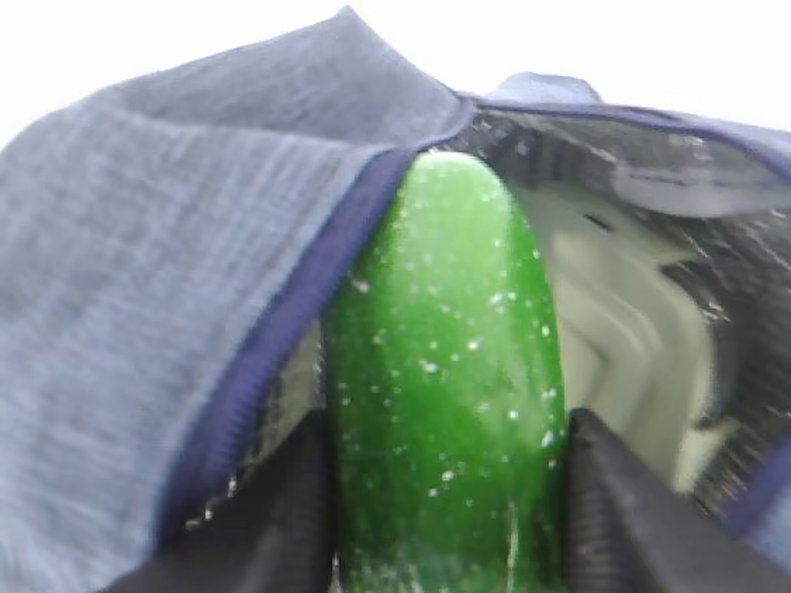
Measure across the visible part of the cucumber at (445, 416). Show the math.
True size ≈ 3.5 cm
Opposite edges: (332, 422), (564, 411)
Size in pixels = √((564 - 332)² + (422 - 411)²) = 232 px
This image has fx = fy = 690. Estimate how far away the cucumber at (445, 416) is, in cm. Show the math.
Depth = focal length · true size / size in pixels = 690 · 3.5 / 232 = 10.4 cm
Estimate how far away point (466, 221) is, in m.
0.100
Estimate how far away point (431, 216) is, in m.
0.100
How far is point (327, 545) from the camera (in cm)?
9.8
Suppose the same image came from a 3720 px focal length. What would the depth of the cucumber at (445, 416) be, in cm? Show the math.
Depth = focal length · true size / size in pixels = 3720 · 3.5 / 232 = 56.1 cm
